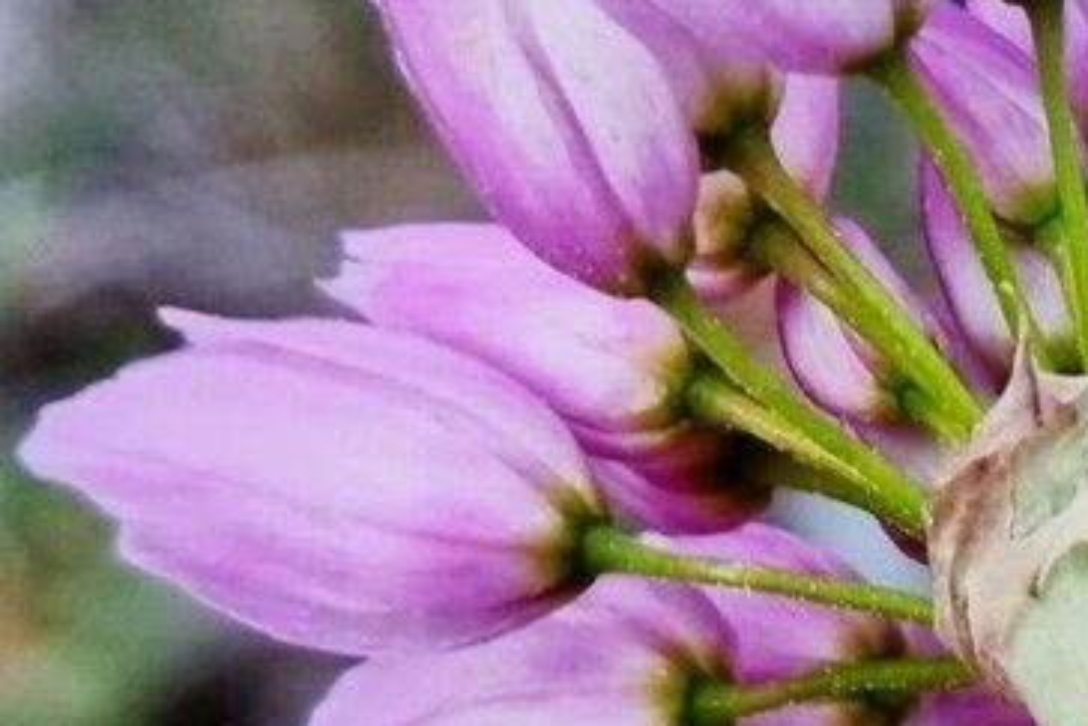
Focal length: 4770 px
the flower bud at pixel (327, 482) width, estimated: 0.7 centimetres
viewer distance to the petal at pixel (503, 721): 10.7 centimetres
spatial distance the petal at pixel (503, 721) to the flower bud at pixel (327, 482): 0.9 centimetres
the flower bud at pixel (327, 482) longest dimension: 1.2 centimetres
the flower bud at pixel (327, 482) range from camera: 10.1 centimetres
